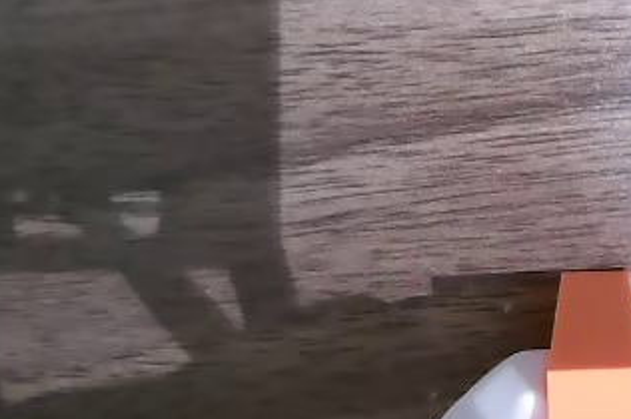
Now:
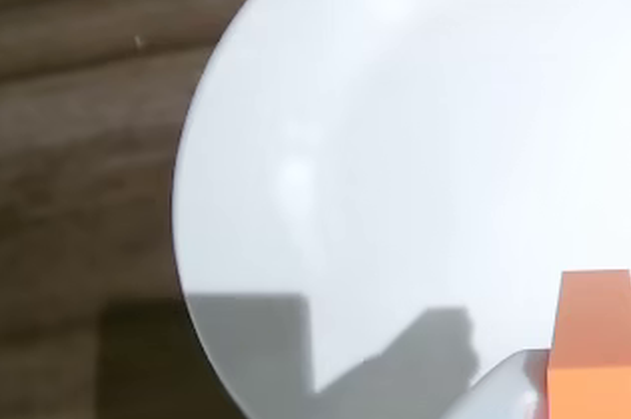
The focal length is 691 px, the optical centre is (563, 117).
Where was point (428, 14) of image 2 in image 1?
out of view
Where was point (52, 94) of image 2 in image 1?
out of view
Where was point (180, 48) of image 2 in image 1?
out of view
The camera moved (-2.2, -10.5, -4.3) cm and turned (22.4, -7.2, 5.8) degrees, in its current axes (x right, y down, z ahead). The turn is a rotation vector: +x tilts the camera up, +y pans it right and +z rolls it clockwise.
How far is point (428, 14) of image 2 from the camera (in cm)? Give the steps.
In image 1: out of view, so can't triangulate
Estimated depth: about 22.3 cm
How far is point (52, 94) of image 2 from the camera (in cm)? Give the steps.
In image 1: out of view, so can't triangulate
Estimated depth: about 23.3 cm
